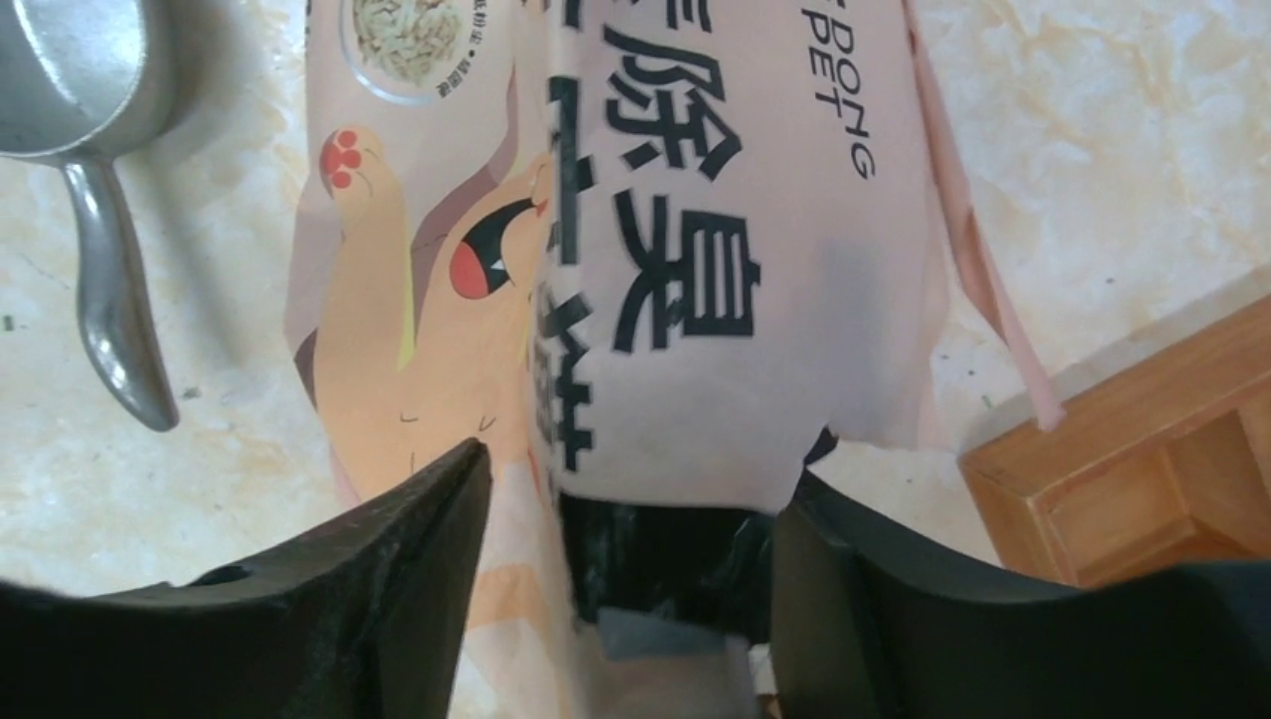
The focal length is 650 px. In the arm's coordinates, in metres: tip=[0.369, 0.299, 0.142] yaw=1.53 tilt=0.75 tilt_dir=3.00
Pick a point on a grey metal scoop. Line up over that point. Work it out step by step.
Grey metal scoop: at (86, 48)
Where the gripper would land: (618, 453)
Error right in the image ≈ -0.189 m
Error up in the image ≈ 0.125 m
Image right, in the arm's axes = (cos(yaw), sin(yaw)) = (cos(1.53), sin(1.53)) = (0.041, 0.999)
Image up, in the arm's axes = (-sin(yaw), cos(yaw)) = (-0.999, 0.041)
Move = error right * image right + error up * image up = -0.189 * (0.041, 0.999) + 0.125 * (-0.999, 0.041) = (-0.133, -0.184) m
New position = tip + move = (0.369, 0.299) + (-0.133, -0.184) = (0.236, 0.115) m
Length of the move = sqrt((-0.133)^2 + (-0.184)^2) = 0.227 m
Lined up before the move (within 0.02 m)? 0.227 >= 0.02, so no
